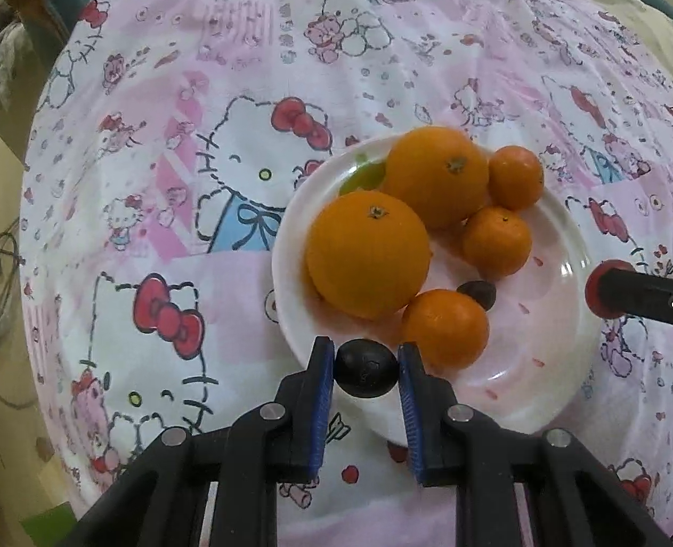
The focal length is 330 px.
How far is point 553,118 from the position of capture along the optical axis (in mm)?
232

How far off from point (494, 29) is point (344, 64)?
0.23m

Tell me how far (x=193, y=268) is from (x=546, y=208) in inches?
9.00

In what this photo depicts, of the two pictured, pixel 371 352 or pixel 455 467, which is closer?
pixel 455 467

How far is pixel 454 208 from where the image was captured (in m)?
0.17

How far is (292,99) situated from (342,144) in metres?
0.06

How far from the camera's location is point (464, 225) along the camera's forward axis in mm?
196

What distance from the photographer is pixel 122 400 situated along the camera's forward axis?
13.3 centimetres

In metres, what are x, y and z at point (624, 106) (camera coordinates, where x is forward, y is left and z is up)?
(0.245, -0.350, 0.208)

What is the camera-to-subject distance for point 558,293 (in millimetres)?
177

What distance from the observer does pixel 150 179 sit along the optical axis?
179 millimetres

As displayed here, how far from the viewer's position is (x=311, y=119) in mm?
220

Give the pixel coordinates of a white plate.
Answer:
(549,352)

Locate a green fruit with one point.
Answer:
(363, 176)

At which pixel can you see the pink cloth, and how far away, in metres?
[160,224], 0.171 metres

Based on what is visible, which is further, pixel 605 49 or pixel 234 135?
pixel 605 49

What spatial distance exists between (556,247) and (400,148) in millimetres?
125

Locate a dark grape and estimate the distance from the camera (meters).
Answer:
[366,368], 0.112 meters

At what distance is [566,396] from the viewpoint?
13.2 centimetres

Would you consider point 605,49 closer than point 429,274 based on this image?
No

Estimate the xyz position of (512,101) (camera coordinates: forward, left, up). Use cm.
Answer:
(24.6, -16.3, 16.3)
